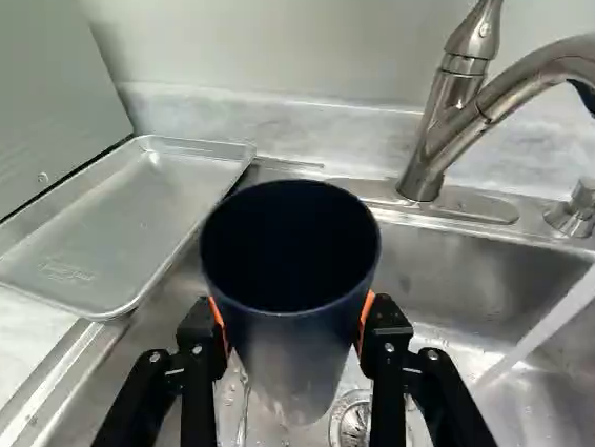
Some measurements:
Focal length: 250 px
The z-distance from the camera to the drain seen at (x=354, y=435) is 32.6 cm.
The depth at the metal tray seen at (x=103, y=229) is 30.3 cm.
A string stretched from the faucet seen at (x=462, y=135) to the drain seen at (x=354, y=435) would measure 39.3 cm.
A string stretched from the spot at (x=468, y=241) to the metal tray seen at (x=103, y=229) would measure 45.8 cm.
The actual distance between the spot at (x=555, y=248) and the spot at (x=129, y=442) is close to 43.1 cm.
